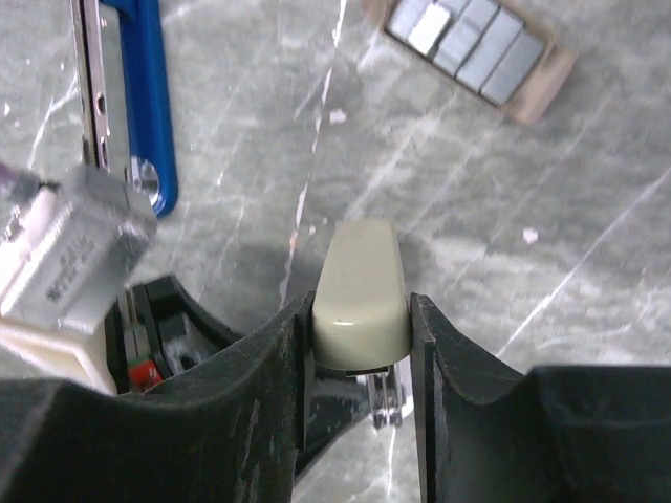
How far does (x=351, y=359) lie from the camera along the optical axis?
127mm

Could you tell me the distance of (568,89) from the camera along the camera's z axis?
195 millimetres

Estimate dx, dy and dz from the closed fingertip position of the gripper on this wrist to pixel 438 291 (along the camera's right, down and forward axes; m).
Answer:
(0.044, 0.003, 0.084)

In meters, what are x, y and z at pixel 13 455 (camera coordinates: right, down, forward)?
(-0.023, 0.014, 0.034)

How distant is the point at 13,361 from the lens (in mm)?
336

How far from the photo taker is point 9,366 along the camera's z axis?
338mm

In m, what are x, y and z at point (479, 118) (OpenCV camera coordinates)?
(0.069, -0.063, 0.209)

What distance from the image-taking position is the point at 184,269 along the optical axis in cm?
27.8

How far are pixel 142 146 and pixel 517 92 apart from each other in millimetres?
195

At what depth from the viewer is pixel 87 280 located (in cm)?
13.6

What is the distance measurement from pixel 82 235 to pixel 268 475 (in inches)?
3.38

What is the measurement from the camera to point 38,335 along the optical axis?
0.13 meters

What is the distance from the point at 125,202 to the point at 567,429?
5.45 inches

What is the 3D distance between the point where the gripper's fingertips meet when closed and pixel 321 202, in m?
0.10

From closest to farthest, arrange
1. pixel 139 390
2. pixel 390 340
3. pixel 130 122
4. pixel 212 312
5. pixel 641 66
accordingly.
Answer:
1. pixel 390 340
2. pixel 139 390
3. pixel 641 66
4. pixel 130 122
5. pixel 212 312

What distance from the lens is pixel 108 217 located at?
13.5 cm

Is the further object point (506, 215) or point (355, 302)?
point (506, 215)

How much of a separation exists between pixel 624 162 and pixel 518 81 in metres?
0.06

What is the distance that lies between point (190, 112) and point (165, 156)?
28mm

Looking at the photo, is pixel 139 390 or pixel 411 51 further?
pixel 411 51

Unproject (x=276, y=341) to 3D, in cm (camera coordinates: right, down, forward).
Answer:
(-1.3, 2.0, 10.3)

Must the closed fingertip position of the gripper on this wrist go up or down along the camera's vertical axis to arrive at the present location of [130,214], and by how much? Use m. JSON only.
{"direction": "up", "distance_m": 0.029}

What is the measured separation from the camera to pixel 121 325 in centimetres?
17.9

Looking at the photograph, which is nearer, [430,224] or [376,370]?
[376,370]

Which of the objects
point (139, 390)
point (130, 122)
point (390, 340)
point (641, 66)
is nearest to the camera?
point (390, 340)

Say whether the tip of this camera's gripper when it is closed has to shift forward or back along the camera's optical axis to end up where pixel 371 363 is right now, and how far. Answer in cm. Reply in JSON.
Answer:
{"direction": "back", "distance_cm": 2.4}

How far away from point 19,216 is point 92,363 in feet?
0.15
